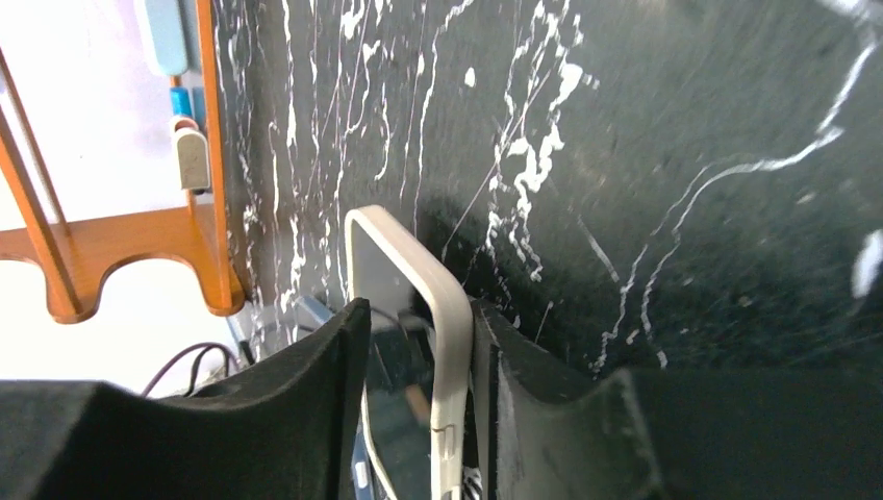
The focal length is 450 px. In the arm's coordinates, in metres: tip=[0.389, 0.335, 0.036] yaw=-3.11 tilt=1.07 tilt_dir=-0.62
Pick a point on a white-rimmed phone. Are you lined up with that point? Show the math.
White-rimmed phone: at (394, 268)
Going straight down, the gripper lands at: (418, 308)
Gap right in the image ≈ -0.008 m
Gap up in the image ≈ 0.012 m
Image right, in the arm's axes = (cos(yaw), sin(yaw)) = (cos(-3.11), sin(-3.11)) = (-1.000, -0.032)
Image up, in the arm's axes = (-sin(yaw), cos(yaw)) = (0.032, -1.000)
Move = gap right × image right + gap up × image up = -0.008 × (-1.000, -0.032) + 0.012 × (0.032, -1.000) = (0.008, -0.012) m
Goal = tip + move = (0.389, 0.335) + (0.008, -0.012) = (0.397, 0.323) m
Length of the move = √(0.008² + (-0.012)²) = 0.014 m
Lined up (within 0.02 m)? 0.014 < 0.02, so yes
